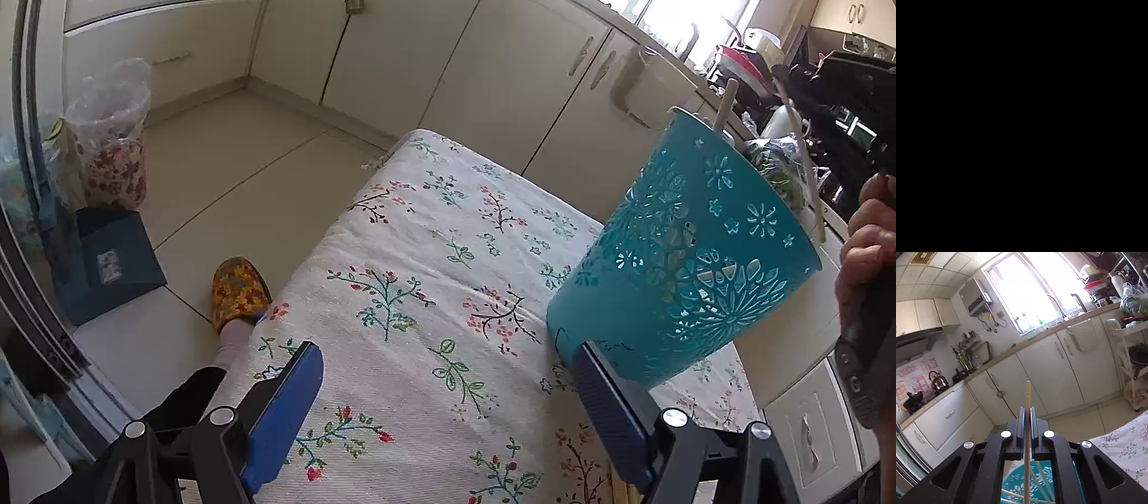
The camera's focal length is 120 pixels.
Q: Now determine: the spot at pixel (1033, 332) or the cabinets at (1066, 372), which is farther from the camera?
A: The spot at pixel (1033, 332).
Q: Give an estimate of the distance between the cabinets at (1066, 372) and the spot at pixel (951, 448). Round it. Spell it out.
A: One hundred twenty-five centimetres.
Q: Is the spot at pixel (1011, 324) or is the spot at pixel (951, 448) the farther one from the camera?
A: The spot at pixel (1011, 324).
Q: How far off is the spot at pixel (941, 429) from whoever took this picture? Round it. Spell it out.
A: Eighty-four centimetres.
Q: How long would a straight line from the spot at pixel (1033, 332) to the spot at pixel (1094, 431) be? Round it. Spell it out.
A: One hundred twenty-six centimetres.
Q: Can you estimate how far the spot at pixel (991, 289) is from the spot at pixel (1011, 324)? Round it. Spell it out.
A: Sixty-six centimetres.
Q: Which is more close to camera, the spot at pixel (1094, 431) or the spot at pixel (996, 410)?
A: The spot at pixel (1094, 431).
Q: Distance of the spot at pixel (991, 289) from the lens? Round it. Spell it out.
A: One hundred thirty-two centimetres.
